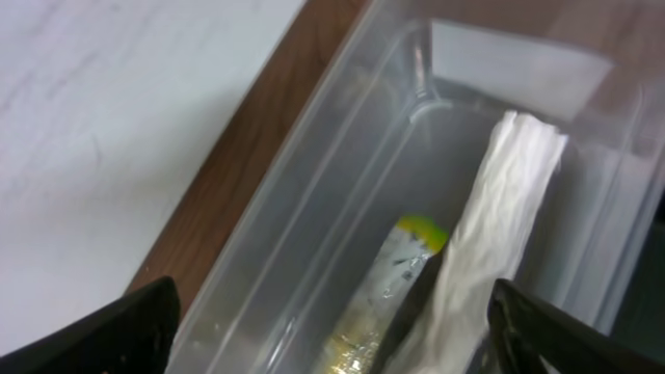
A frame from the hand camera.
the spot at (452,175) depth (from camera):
229 millimetres
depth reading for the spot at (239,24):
278 millimetres
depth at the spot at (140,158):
252 millimetres
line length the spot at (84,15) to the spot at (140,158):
98 millimetres
